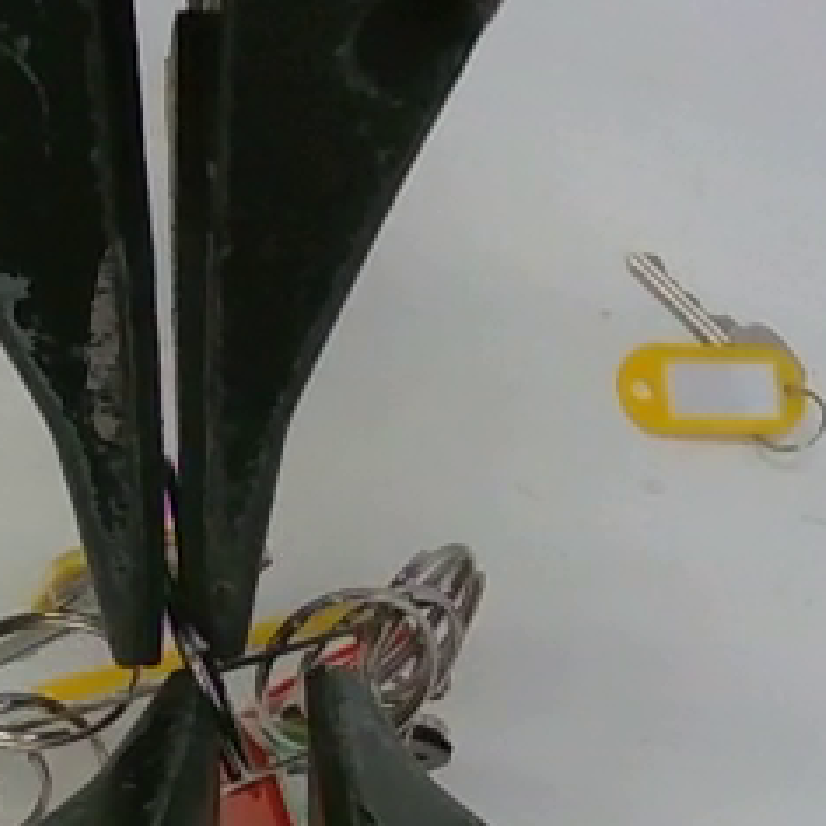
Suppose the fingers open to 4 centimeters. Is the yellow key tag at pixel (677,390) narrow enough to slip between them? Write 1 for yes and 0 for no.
1
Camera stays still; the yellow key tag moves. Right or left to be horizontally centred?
left
